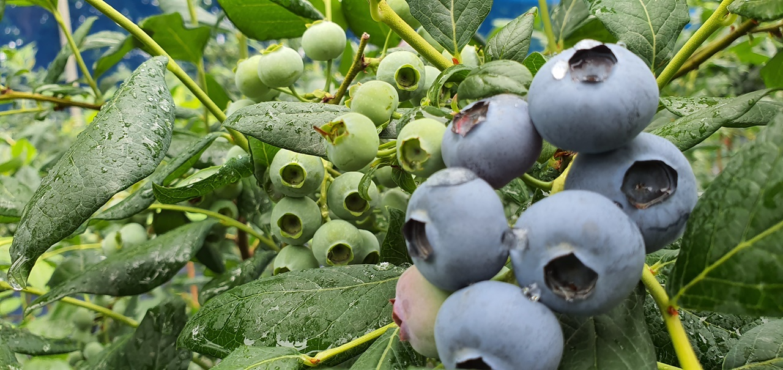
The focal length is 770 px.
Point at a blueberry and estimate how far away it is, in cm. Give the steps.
Location: (592, 98)
Opposite edges: (531, 110), (656, 85)
Apparent size = sqrt((656 - 531)**2 + (110 - 85)**2) = 127 px
True size ~ 1.8 cm
Distance = focal length * true size / apparent size = 770 * 1.8 / 127 = 10.9 cm
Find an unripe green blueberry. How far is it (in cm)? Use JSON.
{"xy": [350, 140], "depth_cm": 12.8}
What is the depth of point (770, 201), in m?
0.106
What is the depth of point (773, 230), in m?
0.105
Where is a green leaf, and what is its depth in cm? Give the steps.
Location: (98, 164)
Opposite edges: (8, 272), (166, 59)
Apparent size = sqrt((166 - 8)**2 + (272 - 59)**2) = 265 px
True size ~ 4.9 cm
Distance = focal length * true size / apparent size = 770 * 4.9 / 265 = 14.2 cm
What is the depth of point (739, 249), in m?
0.109
